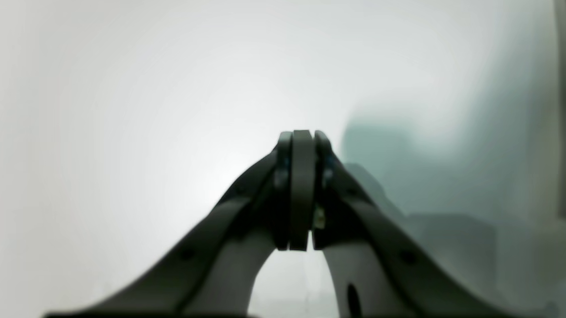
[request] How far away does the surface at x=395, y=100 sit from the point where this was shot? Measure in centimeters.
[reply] 17.1 cm
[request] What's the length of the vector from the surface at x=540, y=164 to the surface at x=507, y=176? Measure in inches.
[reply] 0.8 in
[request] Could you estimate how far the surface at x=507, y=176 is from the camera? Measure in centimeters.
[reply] 16.0 cm
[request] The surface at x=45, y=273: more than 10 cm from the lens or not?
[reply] yes
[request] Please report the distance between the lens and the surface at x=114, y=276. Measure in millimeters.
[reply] 222 mm
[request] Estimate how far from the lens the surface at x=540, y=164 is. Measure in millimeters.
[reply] 156 mm
